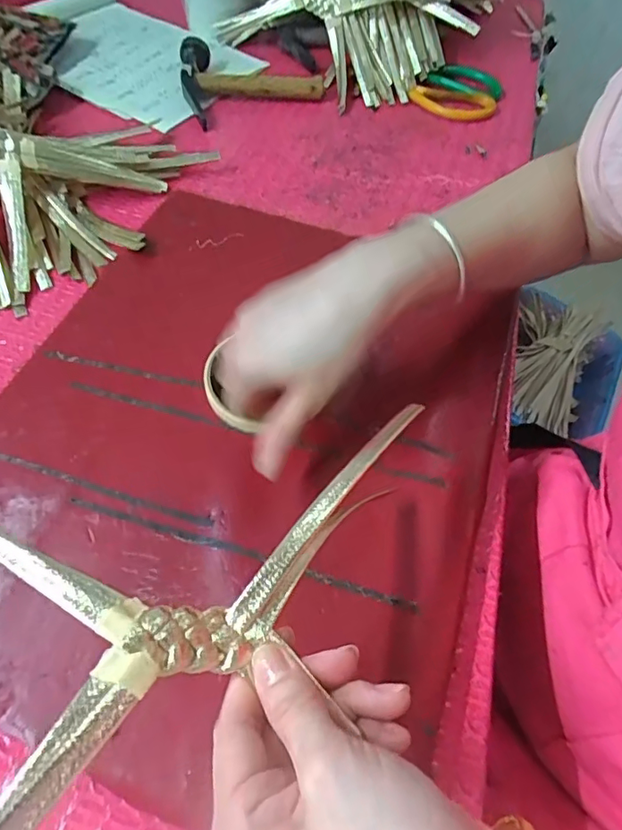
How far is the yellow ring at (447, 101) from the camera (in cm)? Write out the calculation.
Edge pixels: (409, 98), (496, 109)
Actual size ≈ 9.6 cm
Size in pixels = √((496 - 409)² + (109 - 98)²) = 88 px
Focal length ≈ 530 px
Distance = focal length × actual size / size in pixels = 530 × 9.6 / 88 = 57.8 cm
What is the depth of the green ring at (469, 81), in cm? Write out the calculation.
Edge pixels: (427, 74), (503, 91)
Actual size ≈ 8.8 cm
Size in pixels = √((503 - 427)² + (91 - 74)²) = 78 px
Distance = focal length × actual size / size in pixels = 530 × 8.8 / 78 = 59.8 cm
